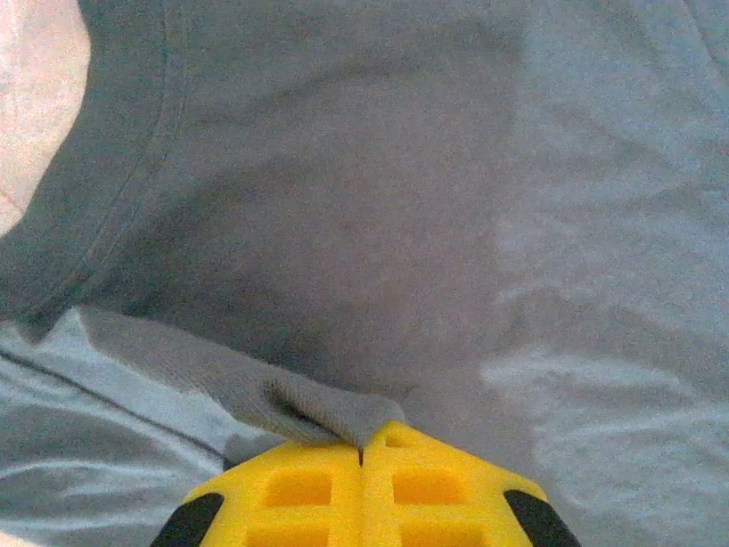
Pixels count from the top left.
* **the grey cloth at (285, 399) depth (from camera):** 86 mm
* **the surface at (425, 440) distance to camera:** 79 mm
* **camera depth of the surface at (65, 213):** 160 mm
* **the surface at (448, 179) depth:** 188 mm
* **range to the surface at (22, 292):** 165 mm
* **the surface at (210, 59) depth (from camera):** 154 mm
